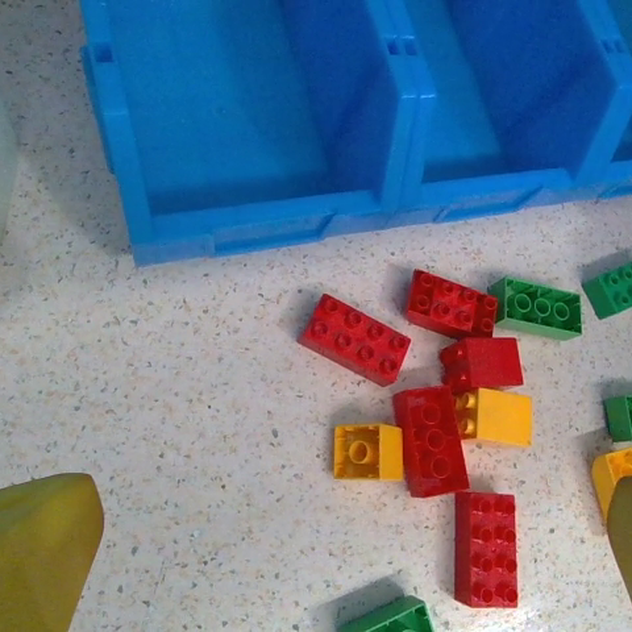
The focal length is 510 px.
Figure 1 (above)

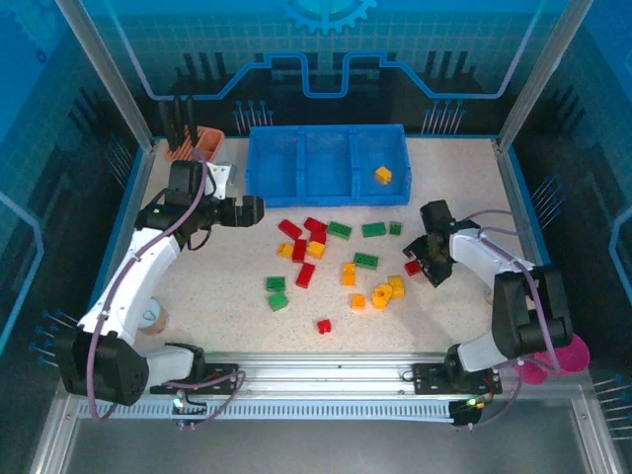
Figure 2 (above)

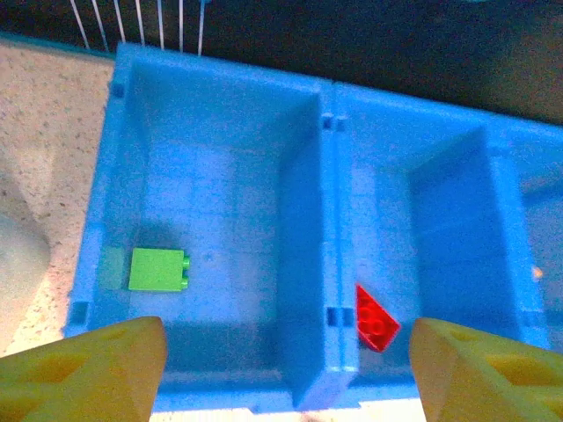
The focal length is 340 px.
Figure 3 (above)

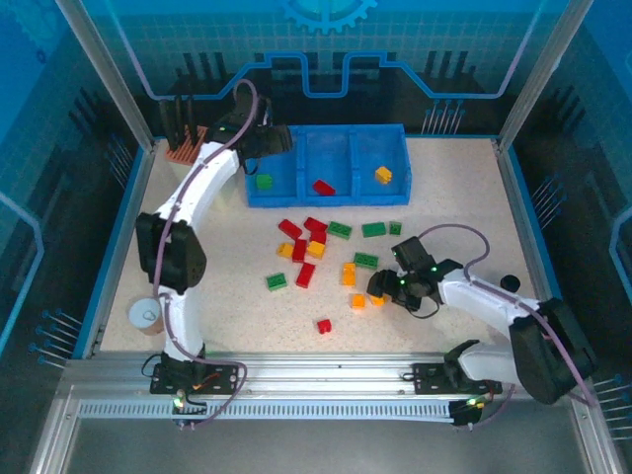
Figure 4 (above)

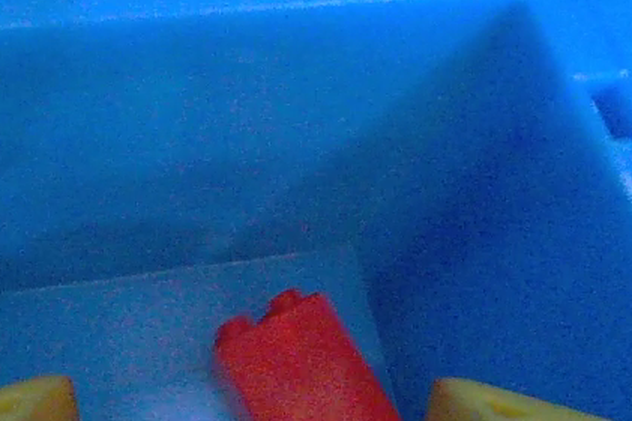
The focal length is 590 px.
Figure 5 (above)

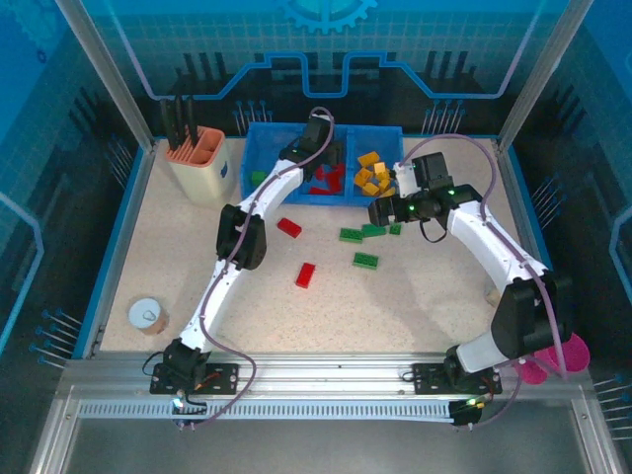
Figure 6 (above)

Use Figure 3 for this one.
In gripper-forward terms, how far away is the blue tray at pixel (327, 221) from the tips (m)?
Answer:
Measured along the approach axis, the fingertips are short of the blue tray at pixel (327, 221) by 0.132 metres.
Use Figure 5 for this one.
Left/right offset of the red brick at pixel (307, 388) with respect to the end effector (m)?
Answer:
Measured sideways from the fingers, the position of the red brick at pixel (307, 388) is 0.014 metres right.
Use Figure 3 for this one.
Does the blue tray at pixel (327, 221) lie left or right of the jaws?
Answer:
Relative to the end effector, the blue tray at pixel (327, 221) falls on the right.
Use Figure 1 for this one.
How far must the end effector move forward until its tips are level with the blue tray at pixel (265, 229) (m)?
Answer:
The along-axis distance from the fingertips to the blue tray at pixel (265, 229) works out to 0.211 metres.
